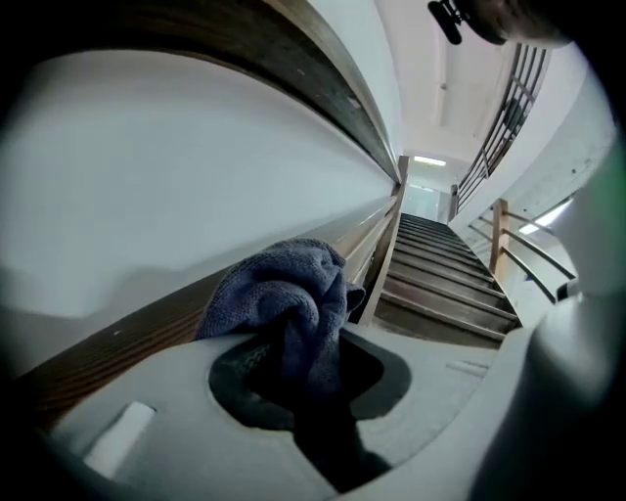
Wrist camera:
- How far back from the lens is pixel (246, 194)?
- Roughly 5.6 in
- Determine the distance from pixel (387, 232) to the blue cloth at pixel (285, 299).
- Roughly 65.0 in
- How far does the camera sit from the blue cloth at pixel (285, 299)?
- Roughly 3.2 in
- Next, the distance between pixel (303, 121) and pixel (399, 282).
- Roughly 43.4 in
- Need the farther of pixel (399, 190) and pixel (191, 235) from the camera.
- Pixel (399, 190)
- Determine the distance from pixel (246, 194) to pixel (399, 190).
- Roughly 76.8 in
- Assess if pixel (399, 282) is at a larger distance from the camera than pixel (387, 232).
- Nope
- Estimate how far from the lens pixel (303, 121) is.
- Roughly 6.7 in
